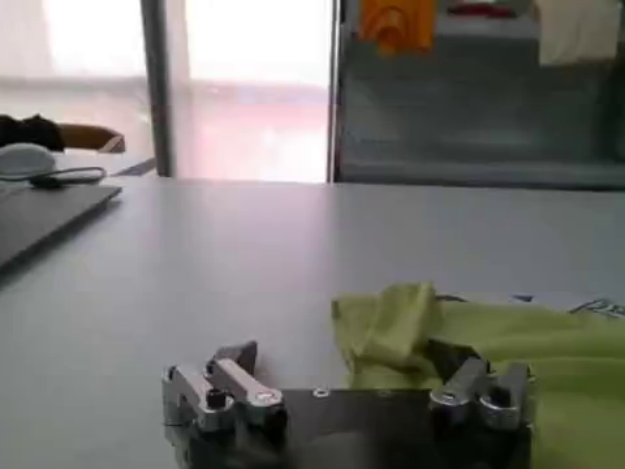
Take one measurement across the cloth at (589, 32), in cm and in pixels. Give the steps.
Physical size ≈ 19.5 cm
Opposite edges: (541, 32), (619, 32)
Apparent size = 619 − 541 = 78 px
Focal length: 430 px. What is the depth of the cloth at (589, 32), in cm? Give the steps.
Depth = focal length × physical size / apparent size = 430 × 19.5 / 78 = 107.5 cm
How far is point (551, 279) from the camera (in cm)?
34.0
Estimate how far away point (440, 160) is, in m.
1.242
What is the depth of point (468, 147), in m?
1.451
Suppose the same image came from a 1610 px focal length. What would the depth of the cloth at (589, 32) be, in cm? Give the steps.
Depth = focal length × physical size / apparent size = 1610 × 19.5 / 78 = 402.5 cm
